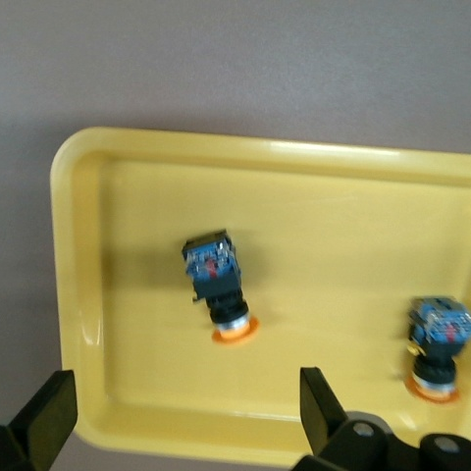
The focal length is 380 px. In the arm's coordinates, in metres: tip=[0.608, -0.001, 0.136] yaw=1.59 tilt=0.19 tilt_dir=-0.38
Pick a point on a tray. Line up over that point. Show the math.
Tray: at (74, 294)
Going straight down, the gripper lands at: (207, 278)
Offset right in the picture ~ -0.102 m
Offset up in the picture ~ -0.018 m
Picture right, in the arm's axes = (cos(yaw), sin(yaw)) = (cos(1.59), sin(1.59)) = (-0.019, 1.000)
Picture up, in the arm's axes = (-sin(yaw), cos(yaw)) = (-1.000, -0.019)
Move = offset right * picture right + offset up * picture up = -0.102 * (-0.019, 1.000) + (-0.018) * (-1.000, -0.019) = (0.020, -0.102) m
Target = tip + move = (0.608, -0.001) + (0.020, -0.102) = (0.628, -0.103) m
Distance to move = sqrt(0.020**2 + (-0.102)**2) = 0.104 m
Already lined up (within 0.02 m)? 0.104 >= 0.02, so no
